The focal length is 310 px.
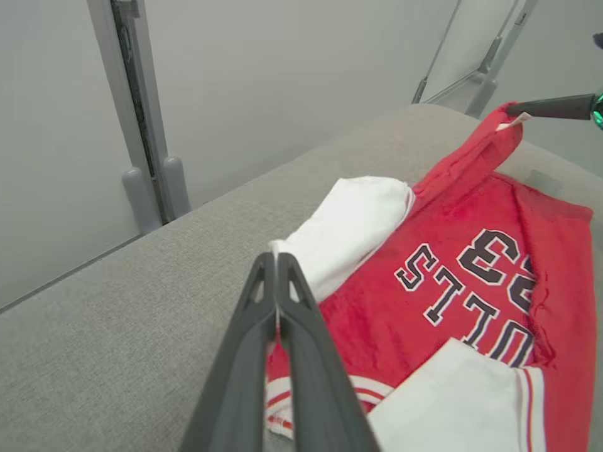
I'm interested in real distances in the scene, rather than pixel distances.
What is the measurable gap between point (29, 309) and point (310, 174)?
32.8 cm

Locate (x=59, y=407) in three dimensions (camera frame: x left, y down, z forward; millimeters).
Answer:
(152, 115, 173)

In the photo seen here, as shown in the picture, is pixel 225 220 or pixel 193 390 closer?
pixel 193 390

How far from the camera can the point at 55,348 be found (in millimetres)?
201

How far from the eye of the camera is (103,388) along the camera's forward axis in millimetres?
186

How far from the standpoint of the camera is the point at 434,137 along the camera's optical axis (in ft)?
1.897

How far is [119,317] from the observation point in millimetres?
224

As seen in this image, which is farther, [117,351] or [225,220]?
[225,220]

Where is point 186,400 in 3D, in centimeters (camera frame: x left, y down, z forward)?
(7.4, 11.4, 18.8)

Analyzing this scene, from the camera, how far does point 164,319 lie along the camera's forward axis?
22.8 cm

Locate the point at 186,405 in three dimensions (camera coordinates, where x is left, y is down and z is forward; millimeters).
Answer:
(74, 116, 186)

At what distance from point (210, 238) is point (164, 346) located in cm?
11.5

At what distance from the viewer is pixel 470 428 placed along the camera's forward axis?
193 mm

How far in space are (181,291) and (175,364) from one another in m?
0.063

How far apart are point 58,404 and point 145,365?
55 mm

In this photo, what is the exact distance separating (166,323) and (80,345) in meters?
0.061

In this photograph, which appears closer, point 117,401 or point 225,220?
point 117,401

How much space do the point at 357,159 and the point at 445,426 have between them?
358mm

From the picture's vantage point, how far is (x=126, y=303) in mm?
235

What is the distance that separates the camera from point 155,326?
223mm

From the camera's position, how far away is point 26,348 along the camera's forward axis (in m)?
0.198
